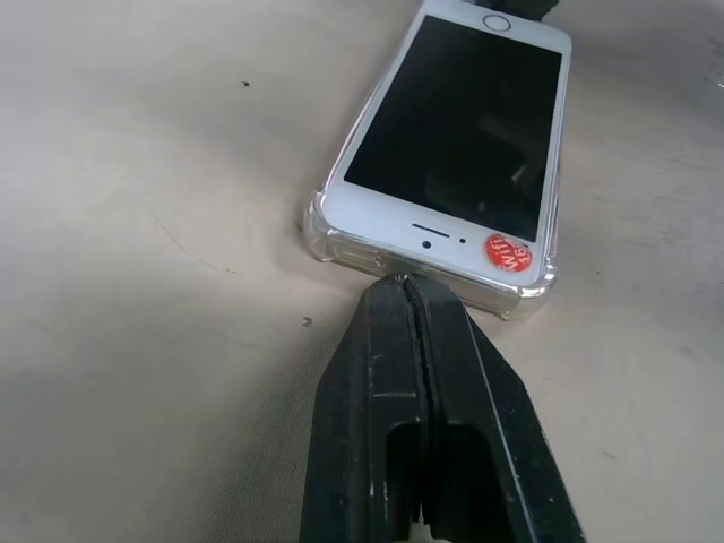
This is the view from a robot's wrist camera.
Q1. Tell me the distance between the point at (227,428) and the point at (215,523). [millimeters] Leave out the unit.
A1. 16

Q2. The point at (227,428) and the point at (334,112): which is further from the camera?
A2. point at (334,112)

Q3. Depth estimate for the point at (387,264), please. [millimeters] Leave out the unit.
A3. 105

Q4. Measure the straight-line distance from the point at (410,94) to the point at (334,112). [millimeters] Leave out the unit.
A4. 23

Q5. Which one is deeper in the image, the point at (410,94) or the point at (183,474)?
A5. point at (410,94)

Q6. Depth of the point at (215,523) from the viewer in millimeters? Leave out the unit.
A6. 78

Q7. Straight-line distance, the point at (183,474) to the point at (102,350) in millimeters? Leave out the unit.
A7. 32

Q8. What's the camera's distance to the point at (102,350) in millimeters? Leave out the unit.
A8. 93

